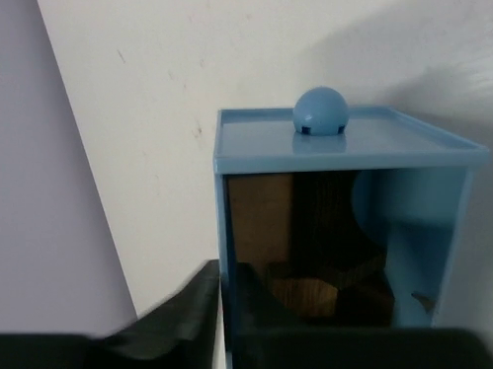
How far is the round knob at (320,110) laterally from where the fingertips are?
right 3.1 cm
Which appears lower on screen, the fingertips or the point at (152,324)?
the point at (152,324)
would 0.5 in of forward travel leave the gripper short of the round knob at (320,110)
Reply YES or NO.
YES
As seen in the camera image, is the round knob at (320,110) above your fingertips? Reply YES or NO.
YES
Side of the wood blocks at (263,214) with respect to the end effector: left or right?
right
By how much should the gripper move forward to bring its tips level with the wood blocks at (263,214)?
roughly 2.0 cm
